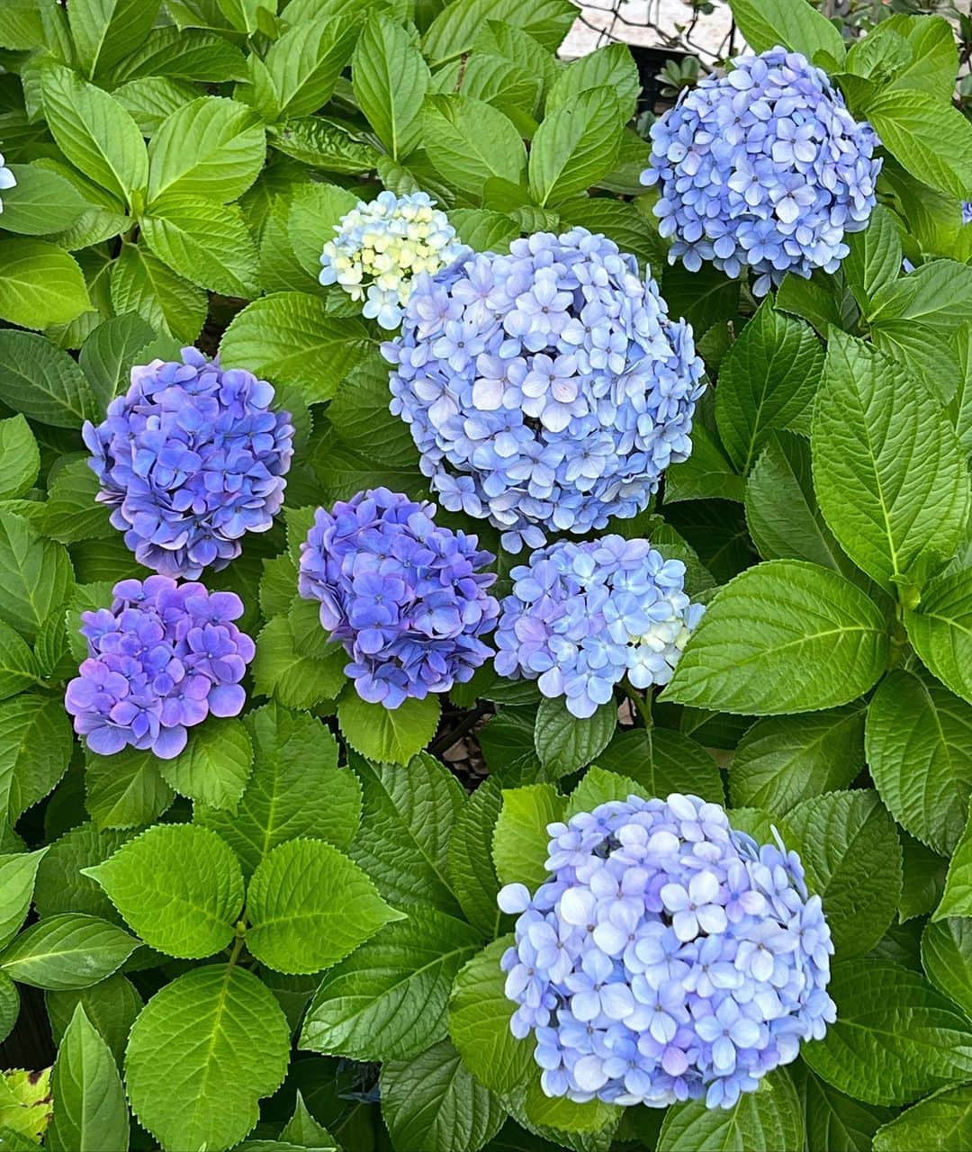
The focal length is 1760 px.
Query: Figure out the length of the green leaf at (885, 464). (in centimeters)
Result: 13.6
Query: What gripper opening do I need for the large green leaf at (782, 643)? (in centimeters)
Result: 7.8
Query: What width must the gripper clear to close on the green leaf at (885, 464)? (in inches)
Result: 3.1
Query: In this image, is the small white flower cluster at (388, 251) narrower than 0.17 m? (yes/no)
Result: Yes.
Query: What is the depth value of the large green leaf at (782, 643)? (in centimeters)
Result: 92.1
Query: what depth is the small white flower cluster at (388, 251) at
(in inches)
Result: 40.6
